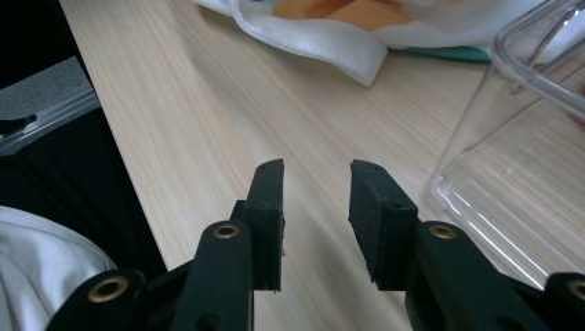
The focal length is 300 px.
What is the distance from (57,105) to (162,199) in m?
1.320

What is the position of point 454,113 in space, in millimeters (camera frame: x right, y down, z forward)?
(84, -27, 154)

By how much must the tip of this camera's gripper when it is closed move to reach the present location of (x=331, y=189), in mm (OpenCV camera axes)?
(10, 5, 31)

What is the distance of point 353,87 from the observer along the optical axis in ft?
0.567

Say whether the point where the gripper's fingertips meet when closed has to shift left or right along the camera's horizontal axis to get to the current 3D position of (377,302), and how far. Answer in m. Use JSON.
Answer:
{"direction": "right", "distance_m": 0.024}

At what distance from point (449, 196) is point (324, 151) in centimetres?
6.1

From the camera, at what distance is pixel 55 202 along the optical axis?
233mm

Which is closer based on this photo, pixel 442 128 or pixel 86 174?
pixel 442 128

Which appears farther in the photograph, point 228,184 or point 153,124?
point 153,124

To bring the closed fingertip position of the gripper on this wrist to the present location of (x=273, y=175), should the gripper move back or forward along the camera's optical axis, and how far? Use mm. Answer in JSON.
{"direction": "back", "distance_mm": 20}

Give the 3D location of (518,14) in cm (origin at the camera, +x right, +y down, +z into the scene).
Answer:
(11.6, -7.7, 15.2)

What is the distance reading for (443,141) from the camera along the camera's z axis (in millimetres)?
147

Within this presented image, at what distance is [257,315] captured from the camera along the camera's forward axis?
0.396ft

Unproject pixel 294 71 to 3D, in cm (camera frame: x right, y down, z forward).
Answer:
(0.2, -5.9, 18.7)

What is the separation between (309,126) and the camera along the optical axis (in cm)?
16.4

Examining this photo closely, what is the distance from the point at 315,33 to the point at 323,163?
2.48 inches

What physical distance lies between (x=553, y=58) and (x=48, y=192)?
34.8 centimetres

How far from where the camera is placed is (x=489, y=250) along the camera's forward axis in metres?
0.120

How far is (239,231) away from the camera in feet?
0.230

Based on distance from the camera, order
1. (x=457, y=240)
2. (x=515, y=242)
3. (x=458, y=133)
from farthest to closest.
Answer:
(x=458, y=133)
(x=515, y=242)
(x=457, y=240)

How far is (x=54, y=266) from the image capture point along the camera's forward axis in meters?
0.177

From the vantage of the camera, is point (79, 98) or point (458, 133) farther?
point (79, 98)

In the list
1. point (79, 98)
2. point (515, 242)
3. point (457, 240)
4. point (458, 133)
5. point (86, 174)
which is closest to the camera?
point (457, 240)

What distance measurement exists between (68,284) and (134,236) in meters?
0.061

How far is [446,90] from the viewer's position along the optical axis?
162 mm

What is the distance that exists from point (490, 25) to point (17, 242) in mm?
296

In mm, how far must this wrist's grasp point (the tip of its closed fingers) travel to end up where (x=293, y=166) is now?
42
